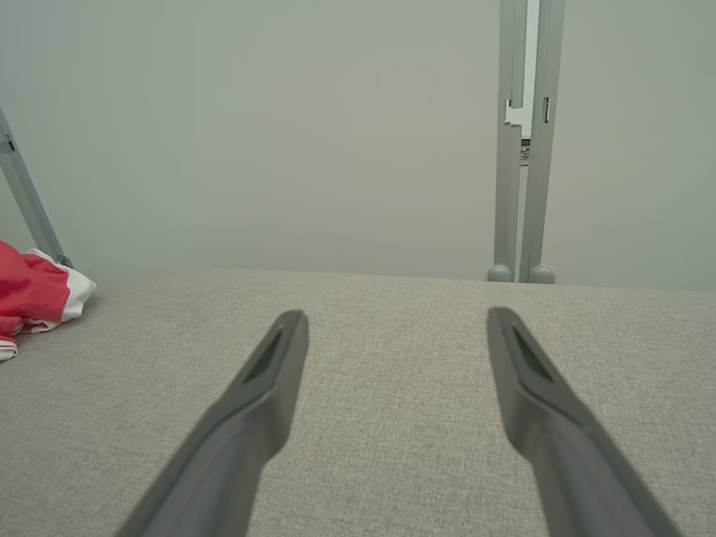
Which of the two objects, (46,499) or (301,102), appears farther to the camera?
(301,102)

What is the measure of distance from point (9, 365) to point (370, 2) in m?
0.61

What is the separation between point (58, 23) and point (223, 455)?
3.252ft

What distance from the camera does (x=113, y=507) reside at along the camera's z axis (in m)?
0.24

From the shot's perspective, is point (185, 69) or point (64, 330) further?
point (185, 69)

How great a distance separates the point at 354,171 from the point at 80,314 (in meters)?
0.46

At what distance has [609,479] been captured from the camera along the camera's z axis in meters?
0.06

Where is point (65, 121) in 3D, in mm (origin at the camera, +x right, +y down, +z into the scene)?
(-557, -280, 884)

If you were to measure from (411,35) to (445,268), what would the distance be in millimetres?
366

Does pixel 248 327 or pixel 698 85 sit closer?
pixel 248 327

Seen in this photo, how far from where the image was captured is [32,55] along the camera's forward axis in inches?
33.15

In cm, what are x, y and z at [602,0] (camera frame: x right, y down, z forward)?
(31.1, -34.2, 56.1)

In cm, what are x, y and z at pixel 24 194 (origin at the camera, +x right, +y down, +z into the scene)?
(-70.3, -15.6, 97.5)

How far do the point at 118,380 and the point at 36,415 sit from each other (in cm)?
5.6

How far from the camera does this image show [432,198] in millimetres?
736

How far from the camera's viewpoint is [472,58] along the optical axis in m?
0.63

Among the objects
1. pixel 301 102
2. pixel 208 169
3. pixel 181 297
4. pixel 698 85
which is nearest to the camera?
pixel 181 297

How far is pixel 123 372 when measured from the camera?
0.35m

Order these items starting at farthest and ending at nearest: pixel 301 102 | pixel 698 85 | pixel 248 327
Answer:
pixel 301 102 > pixel 698 85 > pixel 248 327

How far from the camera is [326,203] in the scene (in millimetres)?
797

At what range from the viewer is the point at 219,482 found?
0.07 m

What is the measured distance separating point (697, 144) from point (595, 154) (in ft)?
0.42

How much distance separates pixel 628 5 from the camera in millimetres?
553
